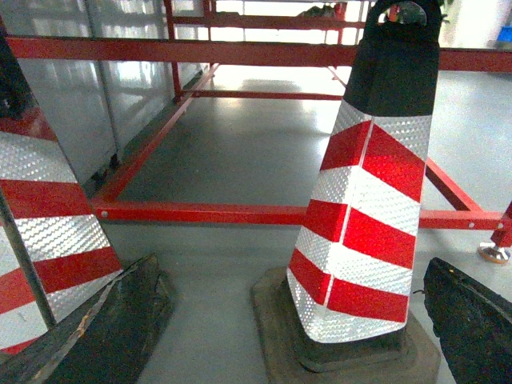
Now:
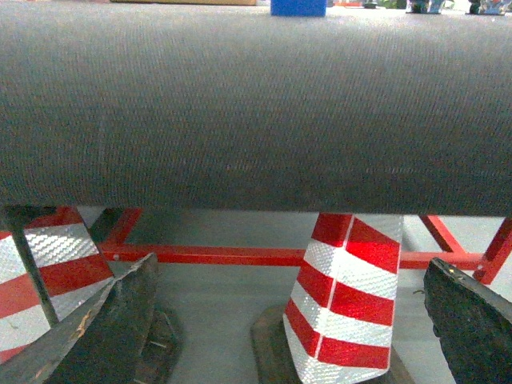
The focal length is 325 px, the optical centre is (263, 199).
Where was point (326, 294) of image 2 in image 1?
[339, 226]
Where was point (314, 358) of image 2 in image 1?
[324, 305]
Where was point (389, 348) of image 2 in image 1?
[408, 296]
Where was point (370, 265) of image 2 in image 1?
[390, 187]
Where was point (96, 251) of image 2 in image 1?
[73, 178]
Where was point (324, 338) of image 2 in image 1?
[335, 281]
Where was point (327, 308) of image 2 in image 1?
[339, 242]
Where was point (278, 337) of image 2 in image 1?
[280, 296]
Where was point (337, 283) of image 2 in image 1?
[351, 210]
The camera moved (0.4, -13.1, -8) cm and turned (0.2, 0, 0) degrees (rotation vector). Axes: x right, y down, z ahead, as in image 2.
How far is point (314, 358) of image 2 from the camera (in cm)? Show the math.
In image 1: (324, 305)
Lens distortion: small
Without the rotation = (324, 305) rotated by (-0.2, 0, 0) degrees = (324, 306)
Parallax in y = 306 - 358 = -52 px
Pixels from centre = 306 - 199 = 107 px
Depth = (focal length * move down - pixels from centre * move ahead) / parallax = (325 * (-13.1) - 107 * (-8)) / (-52) = (-4257.5 - (-856)) / (-52) = -3401.5 / (-52) = 65.4 cm
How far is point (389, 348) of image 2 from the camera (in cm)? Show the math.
In image 1: (408, 296)
Lens distortion: small
Without the rotation = (408, 296) rotated by (-0.2, 0, 0) degrees = (408, 297)
Parallax in y = 297 - 348 = -51 px
Pixels from centre = 297 - 199 = 98 px
Depth = (focal length * move down - pixels from centre * move ahead) / parallax = (325 * (-13.1) - 98 * (-8)) / (-51) = (-4257.5 - (-784)) / (-51) = -3473.5 / (-51) = 68.1 cm
